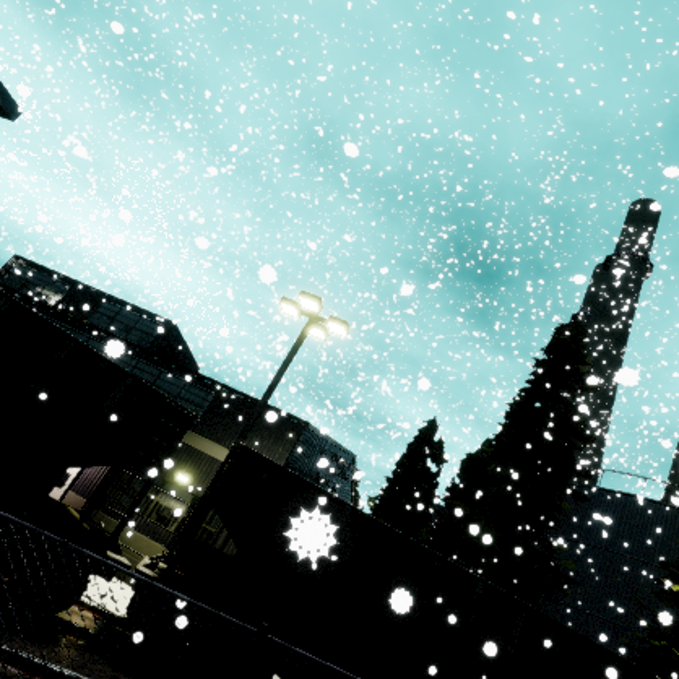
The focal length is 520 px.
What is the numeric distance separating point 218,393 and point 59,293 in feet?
43.3

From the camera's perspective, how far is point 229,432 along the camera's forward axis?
20390mm

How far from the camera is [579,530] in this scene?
2616 centimetres

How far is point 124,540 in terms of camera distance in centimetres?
1876

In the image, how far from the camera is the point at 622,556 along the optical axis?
79.4ft

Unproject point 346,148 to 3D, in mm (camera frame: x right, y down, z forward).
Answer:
(35, -834, 2316)

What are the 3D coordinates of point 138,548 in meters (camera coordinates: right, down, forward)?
(-7.07, 7.45, 18.57)

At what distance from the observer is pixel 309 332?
18222 mm

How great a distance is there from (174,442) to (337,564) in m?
4.13

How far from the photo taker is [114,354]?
346cm

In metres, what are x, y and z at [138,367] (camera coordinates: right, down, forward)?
(-8.43, 1.28, 22.34)

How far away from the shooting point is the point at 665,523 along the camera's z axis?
24194 mm

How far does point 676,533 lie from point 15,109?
38.5 m

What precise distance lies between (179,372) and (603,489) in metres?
22.0

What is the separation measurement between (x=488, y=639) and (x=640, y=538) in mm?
17788

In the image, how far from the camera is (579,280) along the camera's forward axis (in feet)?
23.8

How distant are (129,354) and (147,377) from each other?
142 centimetres

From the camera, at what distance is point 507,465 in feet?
79.4
